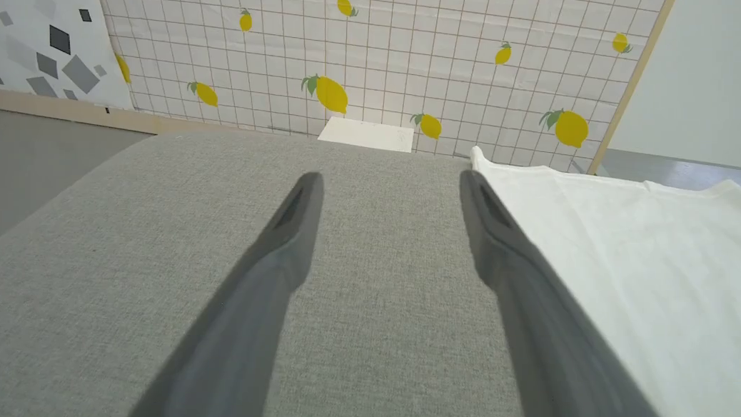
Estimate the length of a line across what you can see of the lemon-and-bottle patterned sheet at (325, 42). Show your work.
True size ≈ 125.5 cm
Edges: (113, 42), (645, 42)
Size in pixels = 645 - 113 = 532 px
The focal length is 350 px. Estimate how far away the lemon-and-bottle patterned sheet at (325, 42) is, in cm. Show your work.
Distance from the camera = focal length · true size / size in pixels = 350 · 125.5 / 532 = 82.6 cm
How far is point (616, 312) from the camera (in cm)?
21.6
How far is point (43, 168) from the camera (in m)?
0.88
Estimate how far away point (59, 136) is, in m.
1.00
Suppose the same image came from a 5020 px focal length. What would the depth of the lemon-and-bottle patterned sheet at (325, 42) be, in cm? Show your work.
Distance from the camera = focal length · true size / size in pixels = 5020 · 125.5 / 532 = 1184.2 cm
